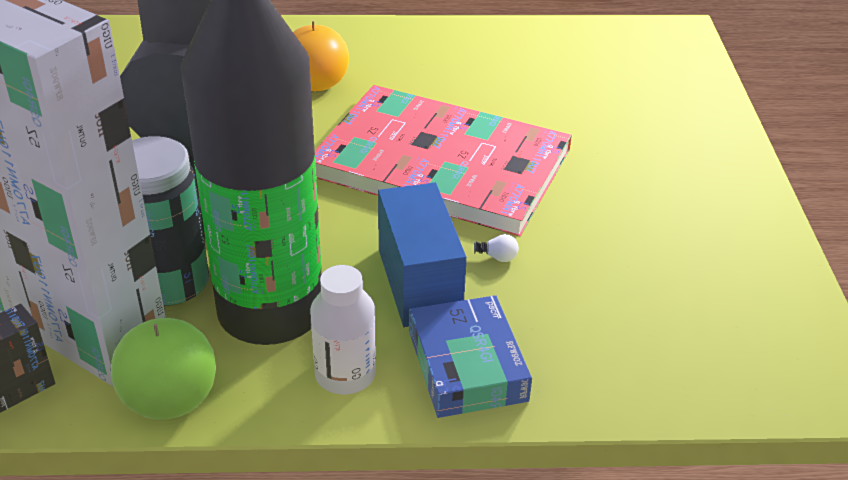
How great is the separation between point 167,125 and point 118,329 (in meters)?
0.188

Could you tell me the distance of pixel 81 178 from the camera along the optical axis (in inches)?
27.61

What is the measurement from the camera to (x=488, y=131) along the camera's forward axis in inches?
41.67

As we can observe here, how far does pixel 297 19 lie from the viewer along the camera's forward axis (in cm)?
126.1

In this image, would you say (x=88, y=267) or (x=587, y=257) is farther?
(x=587, y=257)

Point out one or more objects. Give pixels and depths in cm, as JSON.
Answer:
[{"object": "book", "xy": [446, 151], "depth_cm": 103.1}, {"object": "block", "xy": [419, 248], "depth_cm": 84.7}]

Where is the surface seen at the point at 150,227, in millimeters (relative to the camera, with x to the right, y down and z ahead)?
(-211, -10, 828)

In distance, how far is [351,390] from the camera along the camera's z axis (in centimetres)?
81.7

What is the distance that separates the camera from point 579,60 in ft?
3.943

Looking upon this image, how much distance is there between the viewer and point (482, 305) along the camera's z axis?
85.7cm

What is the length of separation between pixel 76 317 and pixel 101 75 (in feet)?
0.661

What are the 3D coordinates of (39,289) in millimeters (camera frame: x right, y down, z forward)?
(-287, 37, 802)

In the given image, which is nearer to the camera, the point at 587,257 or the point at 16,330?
the point at 16,330

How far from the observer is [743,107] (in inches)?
44.68

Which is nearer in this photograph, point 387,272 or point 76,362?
point 76,362

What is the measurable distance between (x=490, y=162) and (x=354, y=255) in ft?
0.558

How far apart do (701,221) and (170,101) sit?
484 millimetres

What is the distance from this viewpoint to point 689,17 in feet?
4.208
